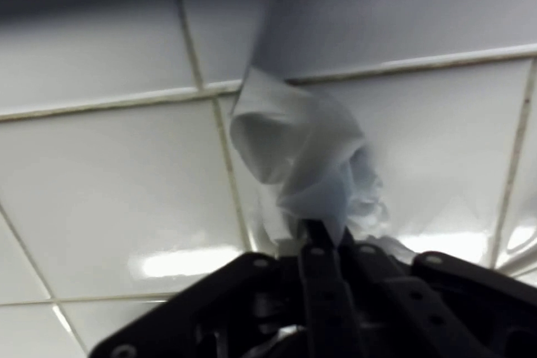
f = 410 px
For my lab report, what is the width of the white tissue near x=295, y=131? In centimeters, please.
4.4 cm

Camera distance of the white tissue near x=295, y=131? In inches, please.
5.8 in

